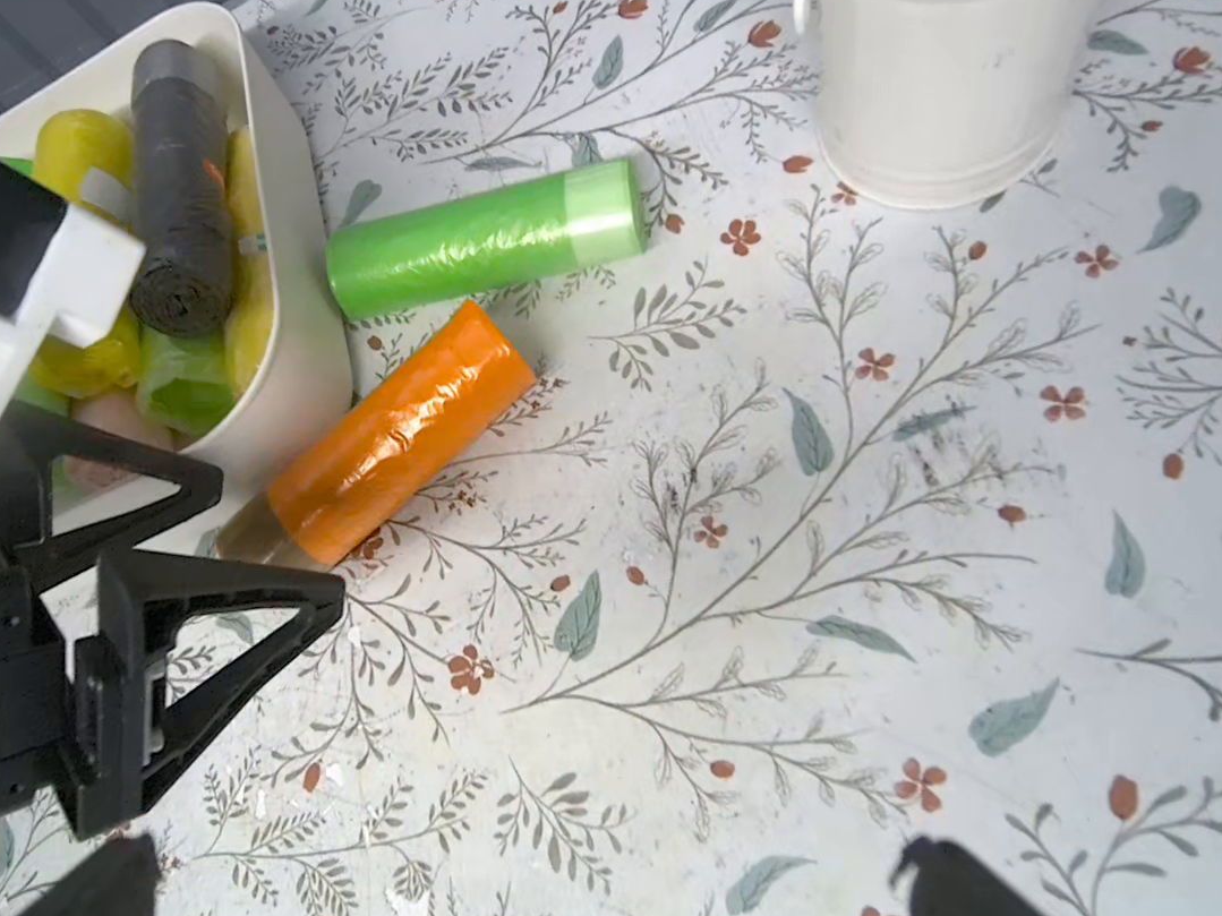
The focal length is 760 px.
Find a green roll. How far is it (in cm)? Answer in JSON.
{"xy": [567, 221], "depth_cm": 32.0}
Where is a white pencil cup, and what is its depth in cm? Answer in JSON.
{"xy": [953, 27], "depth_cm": 23.4}
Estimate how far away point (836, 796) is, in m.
0.25
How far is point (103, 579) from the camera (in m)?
0.18
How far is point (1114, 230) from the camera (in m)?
0.28
